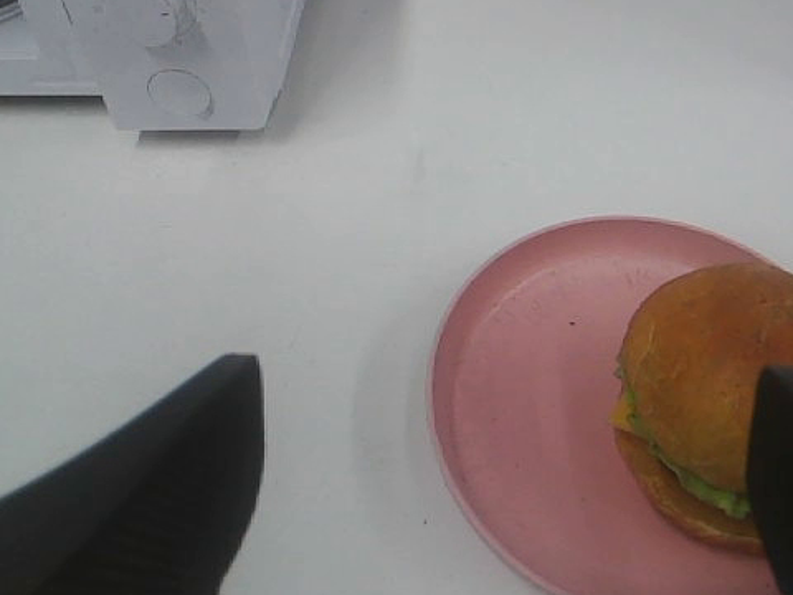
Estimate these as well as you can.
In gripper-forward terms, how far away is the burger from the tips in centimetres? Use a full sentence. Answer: Projected onto the approach axis, the distance from the fingertips to the burger comes to 15.2 cm.
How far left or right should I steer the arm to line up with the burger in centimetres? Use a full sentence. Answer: The off-center distance of the burger from the gripper centerline is 8.1 cm to the right.
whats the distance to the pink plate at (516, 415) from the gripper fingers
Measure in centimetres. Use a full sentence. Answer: The straight-line distance between the gripper tips and the pink plate is 27.9 cm.
